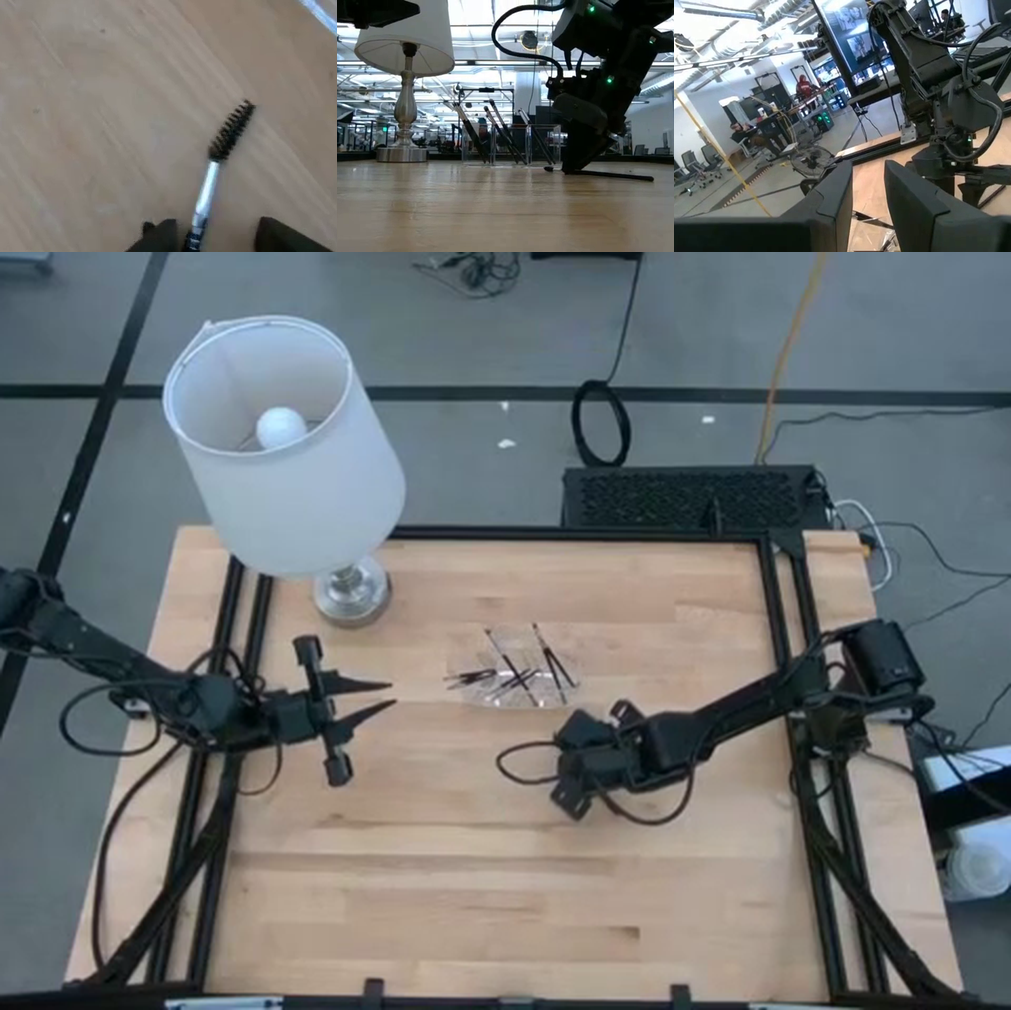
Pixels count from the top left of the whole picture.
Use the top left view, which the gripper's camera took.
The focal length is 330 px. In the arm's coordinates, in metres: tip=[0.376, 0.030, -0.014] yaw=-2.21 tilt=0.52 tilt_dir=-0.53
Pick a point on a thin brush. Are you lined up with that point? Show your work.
Thin brush: at (208, 178)
Going straight down, the gripper lands at: (217, 230)
Error right in the image: about -0.003 m
Error up in the image: about 0.016 m
Image right, in the arm's axes = (cos(yaw), sin(yaw)) = (cos(-2.21), sin(-2.21)) = (-0.597, -0.803)
Image up, in the arm's axes = (-sin(yaw), cos(yaw)) = (0.803, -0.597)
Move = error right * image right + error up * image up = -0.003 * (-0.597, -0.803) + 0.016 * (0.803, -0.597) = (0.015, -0.007) m
New position = tip + move = (0.376, 0.030) + (0.015, -0.007) = (0.391, 0.023) m
Length of the move = sqrt(0.015^2 + (-0.007)^2) = 0.017 m
Lined up (within 0.02 m)? 0.017 < 0.02, so yes
